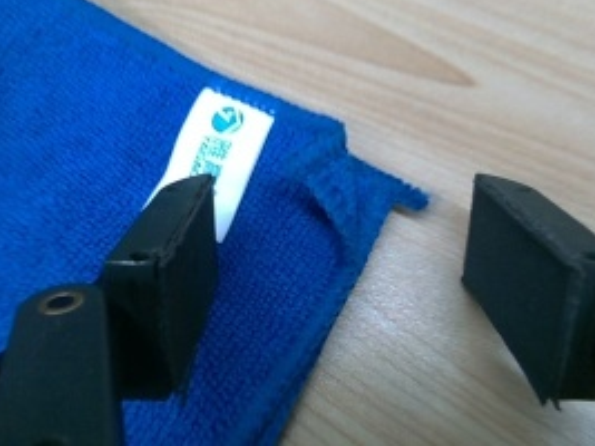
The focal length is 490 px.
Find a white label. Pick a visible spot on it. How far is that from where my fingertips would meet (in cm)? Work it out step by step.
Where the fingertips would meet: at (340, 206), depth: about 11.2 cm
White label: at (226, 128), depth: about 10.0 cm
Forward = object depth - fingertip depth = 10.0 - 11.2 = -1.2 cm
Right of the fingertips: about -2.4 cm
Down from the fingertips: about -1.7 cm
Distance = sqrt(forward^2 + right^2 + down^2) = sqrt((-1.2)^2 + (-2.4)^2 + (-1.7)^2) = 3.2 cm
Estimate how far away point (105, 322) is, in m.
0.061
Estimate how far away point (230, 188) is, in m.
0.096
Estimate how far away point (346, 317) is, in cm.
10.3
